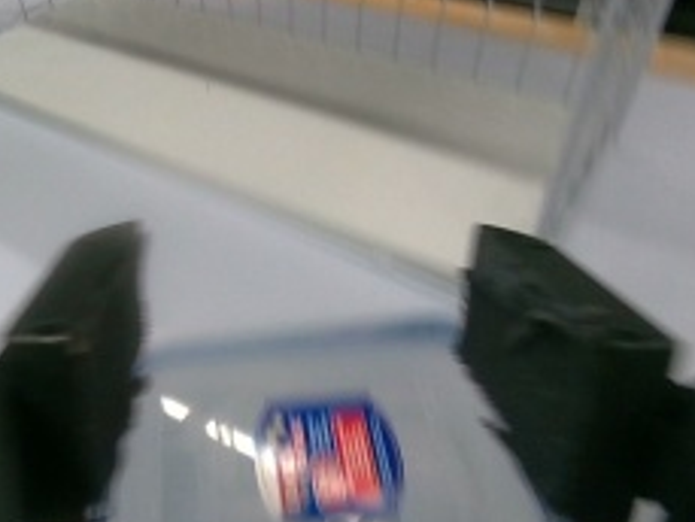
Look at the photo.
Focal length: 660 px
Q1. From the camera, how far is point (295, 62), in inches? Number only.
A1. 16.4

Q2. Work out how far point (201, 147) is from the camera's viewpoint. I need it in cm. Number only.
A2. 34.7

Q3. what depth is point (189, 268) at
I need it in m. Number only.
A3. 0.300

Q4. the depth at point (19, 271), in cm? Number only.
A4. 29.1

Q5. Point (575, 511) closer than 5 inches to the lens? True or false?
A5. true

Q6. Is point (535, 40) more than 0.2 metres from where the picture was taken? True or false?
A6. true

